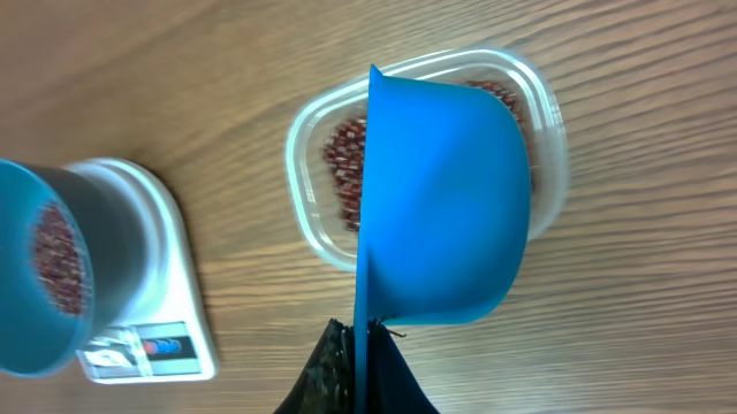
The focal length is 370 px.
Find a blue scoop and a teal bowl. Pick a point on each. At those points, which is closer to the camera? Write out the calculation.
Blue scoop: at (446, 168), depth ~ 9.5 cm
Teal bowl: at (44, 334), depth ~ 32.5 cm
Compare the depths: 9.5 < 32.5
Answer: blue scoop
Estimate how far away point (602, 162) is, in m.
0.254
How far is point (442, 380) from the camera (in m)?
0.301
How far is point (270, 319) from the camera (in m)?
0.340
